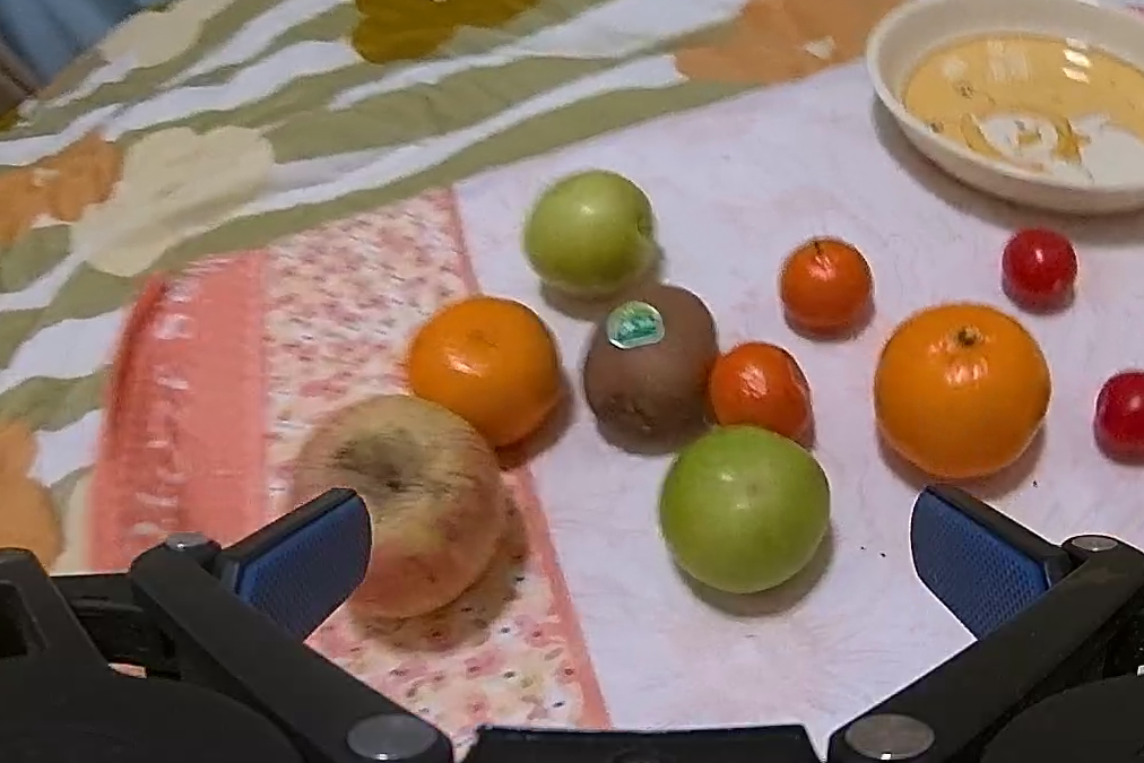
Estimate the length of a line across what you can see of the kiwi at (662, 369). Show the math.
Real size ≈ 4.4 cm
Opposite edges: (586, 354), (708, 378)
Size in the image = √((708 − 586)² + (378 − 354)²) = 124 px
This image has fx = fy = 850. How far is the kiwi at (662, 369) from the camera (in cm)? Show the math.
Distance from the camera = focal length × real size ÷ size in the image = 850 × 4.4 ÷ 124 = 30.2 cm
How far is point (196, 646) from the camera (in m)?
0.073
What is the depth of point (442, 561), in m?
0.242
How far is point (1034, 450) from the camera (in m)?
0.282
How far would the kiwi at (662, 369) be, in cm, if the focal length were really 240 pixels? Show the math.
Distance from the camera = focal length × real size ÷ size in the image = 240 × 4.4 ÷ 124 = 8.5 cm
